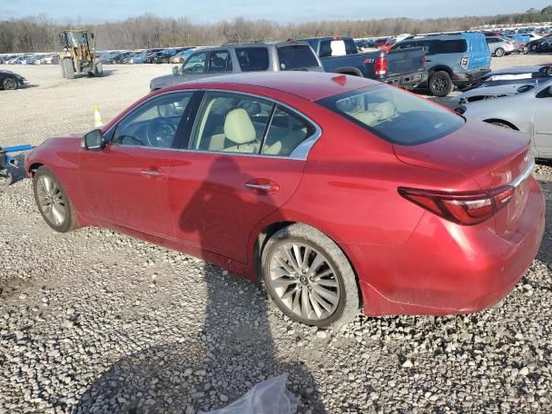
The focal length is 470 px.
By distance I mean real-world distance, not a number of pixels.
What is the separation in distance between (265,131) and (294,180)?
51 cm

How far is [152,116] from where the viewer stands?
14.0 ft

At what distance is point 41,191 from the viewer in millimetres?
5151

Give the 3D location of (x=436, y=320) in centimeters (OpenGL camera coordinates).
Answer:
(110, -78, -321)

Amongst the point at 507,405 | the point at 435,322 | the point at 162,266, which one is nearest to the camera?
the point at 507,405

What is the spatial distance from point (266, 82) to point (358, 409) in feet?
7.67

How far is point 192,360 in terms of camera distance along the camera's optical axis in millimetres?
2986

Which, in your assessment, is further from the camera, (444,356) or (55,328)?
(55,328)

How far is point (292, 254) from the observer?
3.13 metres

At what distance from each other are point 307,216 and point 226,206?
2.32ft

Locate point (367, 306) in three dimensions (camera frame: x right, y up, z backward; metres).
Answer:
(0.57, -0.62, -2.92)

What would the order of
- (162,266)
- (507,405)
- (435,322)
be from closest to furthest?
(507,405)
(435,322)
(162,266)

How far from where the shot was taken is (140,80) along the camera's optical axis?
2855cm

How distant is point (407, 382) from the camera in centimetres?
268

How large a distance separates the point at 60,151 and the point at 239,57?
600 cm

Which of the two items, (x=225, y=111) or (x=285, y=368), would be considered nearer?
(x=285, y=368)

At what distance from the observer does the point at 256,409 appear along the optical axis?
7.52 ft

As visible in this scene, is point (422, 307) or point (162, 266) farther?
point (162, 266)

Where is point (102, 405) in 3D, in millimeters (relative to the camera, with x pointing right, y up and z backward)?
(-985, -1124, -2653)

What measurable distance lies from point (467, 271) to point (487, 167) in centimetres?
60

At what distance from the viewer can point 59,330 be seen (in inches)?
134

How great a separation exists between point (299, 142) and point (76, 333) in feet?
6.87

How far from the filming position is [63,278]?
166 inches
